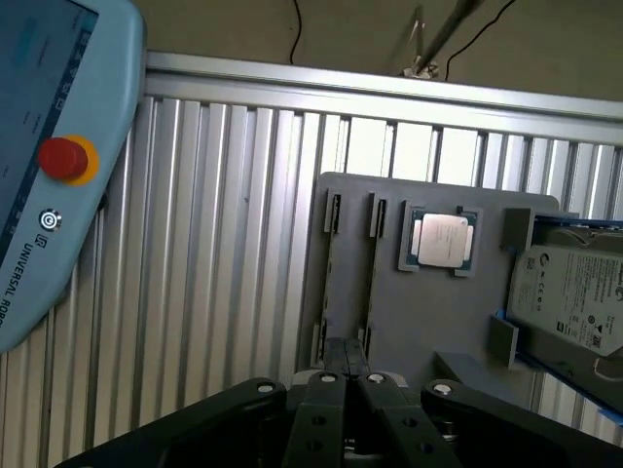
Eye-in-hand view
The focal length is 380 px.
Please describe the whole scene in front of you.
I'm looking down at a ribbed metal table with a grey plate on it that holds a processor and two long, thin slots, with a hard drive in a holder at the right. A blue-grey Universal Robots teach pendant with a red emergency stop button is on the left. My black gripper is visible at the bottom of the view.
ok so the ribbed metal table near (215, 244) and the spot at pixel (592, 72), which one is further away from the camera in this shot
spot at pixel (592, 72)
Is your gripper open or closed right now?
It looks closed.
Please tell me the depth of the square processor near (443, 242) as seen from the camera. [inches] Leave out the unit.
12.3
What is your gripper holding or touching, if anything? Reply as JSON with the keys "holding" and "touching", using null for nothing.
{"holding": null, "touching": null}
